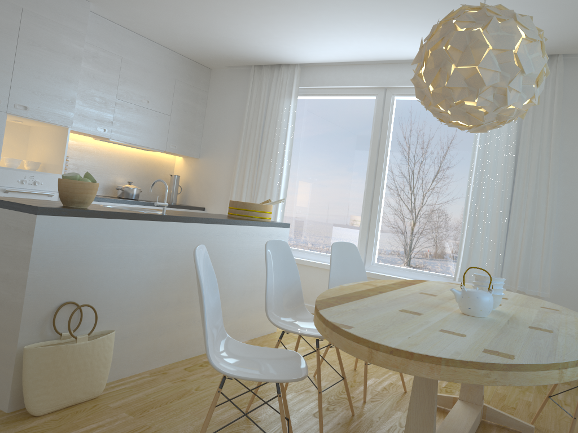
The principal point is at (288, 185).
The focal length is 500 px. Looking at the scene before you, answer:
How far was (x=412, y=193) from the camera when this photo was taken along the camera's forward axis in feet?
16.5

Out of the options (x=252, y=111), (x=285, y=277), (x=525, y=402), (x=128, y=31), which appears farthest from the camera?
(x=252, y=111)

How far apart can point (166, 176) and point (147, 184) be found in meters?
0.34

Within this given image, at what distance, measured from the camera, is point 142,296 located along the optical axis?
2.94 m

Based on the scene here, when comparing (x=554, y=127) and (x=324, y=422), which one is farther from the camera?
(x=554, y=127)

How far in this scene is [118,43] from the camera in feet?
16.6

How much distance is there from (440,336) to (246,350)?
0.85m

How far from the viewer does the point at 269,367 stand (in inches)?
78.6

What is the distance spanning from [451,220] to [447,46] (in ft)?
9.23

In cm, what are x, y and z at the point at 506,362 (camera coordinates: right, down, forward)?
(64, 52, 147)

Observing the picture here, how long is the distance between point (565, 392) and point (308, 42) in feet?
11.9

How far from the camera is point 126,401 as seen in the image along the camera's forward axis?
256 centimetres

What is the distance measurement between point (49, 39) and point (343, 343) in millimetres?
3822

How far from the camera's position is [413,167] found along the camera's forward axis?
16.6 feet

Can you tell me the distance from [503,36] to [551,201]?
2.53m

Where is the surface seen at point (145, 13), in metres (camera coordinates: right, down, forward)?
(-1.33, -1.59, 4.64)

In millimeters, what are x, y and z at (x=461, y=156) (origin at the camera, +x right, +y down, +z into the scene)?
(1666, -276, 4826)

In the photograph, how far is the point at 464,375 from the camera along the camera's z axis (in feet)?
4.69

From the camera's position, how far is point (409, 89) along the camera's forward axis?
5.11m

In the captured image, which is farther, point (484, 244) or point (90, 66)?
point (90, 66)

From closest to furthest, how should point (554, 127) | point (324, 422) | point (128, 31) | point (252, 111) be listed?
point (324, 422) < point (554, 127) < point (128, 31) < point (252, 111)

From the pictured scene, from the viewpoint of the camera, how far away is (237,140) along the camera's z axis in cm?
604
